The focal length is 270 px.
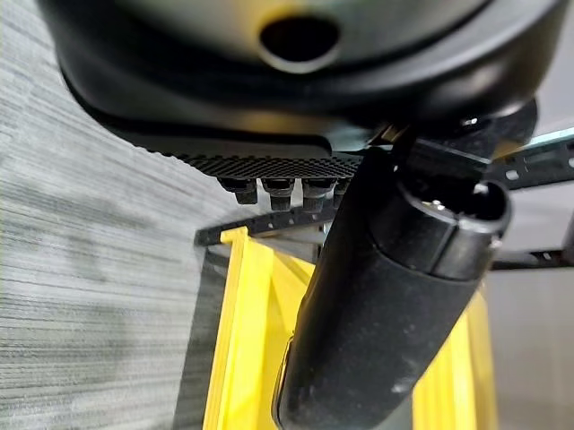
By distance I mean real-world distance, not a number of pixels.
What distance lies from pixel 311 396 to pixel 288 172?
6.7 cm

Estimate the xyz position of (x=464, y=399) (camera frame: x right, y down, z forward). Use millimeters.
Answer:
(175, 186, 290)

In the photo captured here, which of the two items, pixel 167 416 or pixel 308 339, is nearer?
pixel 308 339

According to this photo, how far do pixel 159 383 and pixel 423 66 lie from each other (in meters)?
0.747

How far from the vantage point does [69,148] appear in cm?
51.4

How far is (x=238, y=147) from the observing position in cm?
6.7

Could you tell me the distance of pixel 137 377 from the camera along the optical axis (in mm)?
569

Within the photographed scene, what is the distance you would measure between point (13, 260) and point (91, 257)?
0.352 ft

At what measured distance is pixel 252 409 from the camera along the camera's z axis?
0.544 meters

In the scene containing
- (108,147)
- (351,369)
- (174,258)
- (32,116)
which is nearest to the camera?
(351,369)

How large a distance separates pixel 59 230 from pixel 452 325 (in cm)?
64.0

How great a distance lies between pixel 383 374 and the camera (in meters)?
0.068

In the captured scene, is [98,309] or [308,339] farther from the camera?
[98,309]

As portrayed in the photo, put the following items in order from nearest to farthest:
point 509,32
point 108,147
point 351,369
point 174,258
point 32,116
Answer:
point 509,32
point 351,369
point 32,116
point 108,147
point 174,258

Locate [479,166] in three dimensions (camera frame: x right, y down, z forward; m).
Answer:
(0.035, -0.012, 0.054)

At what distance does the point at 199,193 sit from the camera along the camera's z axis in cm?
71.1

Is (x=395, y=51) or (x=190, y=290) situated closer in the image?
(x=395, y=51)

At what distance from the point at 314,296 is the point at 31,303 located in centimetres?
61.2

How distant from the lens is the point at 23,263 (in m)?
0.455

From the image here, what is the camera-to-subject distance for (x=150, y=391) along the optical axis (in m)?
0.584

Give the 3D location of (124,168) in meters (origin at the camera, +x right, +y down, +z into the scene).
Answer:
(-0.375, -0.121, 0.583)

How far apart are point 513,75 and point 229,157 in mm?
64

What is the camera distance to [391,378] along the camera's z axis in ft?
0.224
